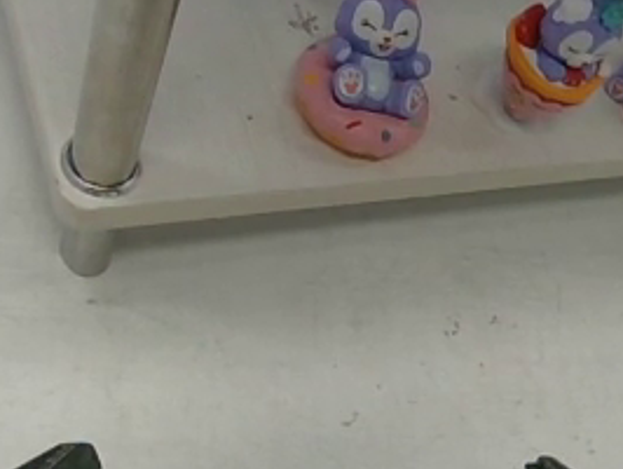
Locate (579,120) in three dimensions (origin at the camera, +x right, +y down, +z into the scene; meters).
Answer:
(0.135, -0.056, 0.470)

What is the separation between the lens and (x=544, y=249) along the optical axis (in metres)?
0.506

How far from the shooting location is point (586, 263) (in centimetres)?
51.0

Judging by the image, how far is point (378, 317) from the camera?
0.448 metres

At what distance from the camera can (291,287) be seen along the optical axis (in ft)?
1.447

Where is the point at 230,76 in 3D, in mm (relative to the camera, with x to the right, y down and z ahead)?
(-34, -66, 409)

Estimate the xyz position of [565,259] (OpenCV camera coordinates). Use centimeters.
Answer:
(14.0, 1.4, 50.7)

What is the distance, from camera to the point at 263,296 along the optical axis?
1.421 feet

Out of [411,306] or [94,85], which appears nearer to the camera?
[94,85]

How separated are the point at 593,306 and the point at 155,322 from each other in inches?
9.41

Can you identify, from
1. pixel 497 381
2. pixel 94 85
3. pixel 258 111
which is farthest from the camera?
pixel 497 381

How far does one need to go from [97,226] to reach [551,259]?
0.256 meters

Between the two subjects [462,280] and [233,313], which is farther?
[462,280]

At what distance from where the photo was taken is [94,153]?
342mm

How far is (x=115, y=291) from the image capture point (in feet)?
1.346

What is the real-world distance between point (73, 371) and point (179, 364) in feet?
0.148

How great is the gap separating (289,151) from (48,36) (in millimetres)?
107

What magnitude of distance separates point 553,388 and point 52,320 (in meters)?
0.246

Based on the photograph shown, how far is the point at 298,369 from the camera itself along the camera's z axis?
419 millimetres

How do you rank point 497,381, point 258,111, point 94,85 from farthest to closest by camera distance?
point 497,381
point 258,111
point 94,85

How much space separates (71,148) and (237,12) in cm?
11.7

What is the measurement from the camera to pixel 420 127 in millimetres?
412
